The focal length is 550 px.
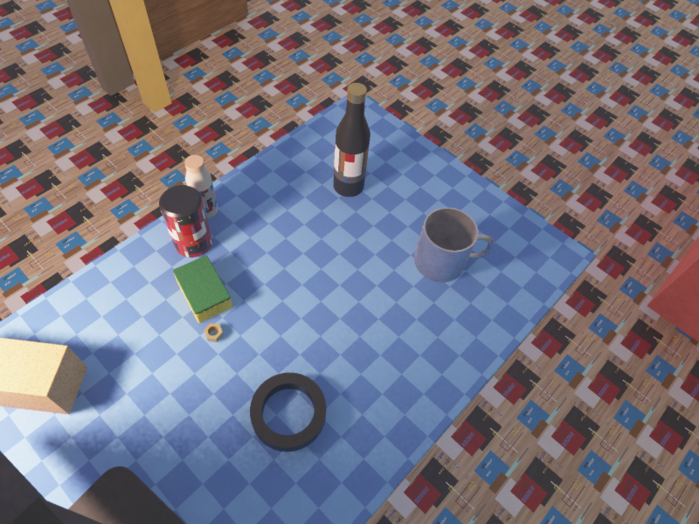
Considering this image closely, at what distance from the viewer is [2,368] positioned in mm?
738

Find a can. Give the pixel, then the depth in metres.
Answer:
[186,220], 0.856 metres

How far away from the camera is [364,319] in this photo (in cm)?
90.2

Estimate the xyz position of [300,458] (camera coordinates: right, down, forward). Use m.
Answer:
(-0.070, 0.280, 0.776)

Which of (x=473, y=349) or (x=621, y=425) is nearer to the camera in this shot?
(x=473, y=349)

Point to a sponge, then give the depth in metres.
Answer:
[203, 288], 0.873 metres

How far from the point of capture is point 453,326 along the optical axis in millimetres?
904

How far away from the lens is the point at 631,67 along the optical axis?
7.815 feet

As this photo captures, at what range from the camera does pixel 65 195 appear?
1829 millimetres

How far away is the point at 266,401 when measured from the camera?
0.816m

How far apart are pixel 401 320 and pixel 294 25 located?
1909 millimetres

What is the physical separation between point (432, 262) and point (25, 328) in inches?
25.92

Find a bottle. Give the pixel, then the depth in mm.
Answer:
(352,145), 924 mm

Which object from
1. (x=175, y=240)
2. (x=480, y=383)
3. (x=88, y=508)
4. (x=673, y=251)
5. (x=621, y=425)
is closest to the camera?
(x=88, y=508)

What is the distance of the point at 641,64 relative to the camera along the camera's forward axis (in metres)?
2.400

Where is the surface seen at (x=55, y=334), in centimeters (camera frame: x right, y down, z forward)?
(-46.2, 11.3, 85.6)

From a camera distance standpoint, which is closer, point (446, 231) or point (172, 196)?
point (172, 196)

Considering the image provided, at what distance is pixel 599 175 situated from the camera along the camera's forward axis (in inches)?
79.68

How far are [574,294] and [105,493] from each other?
146.4cm

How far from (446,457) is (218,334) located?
2.778 ft
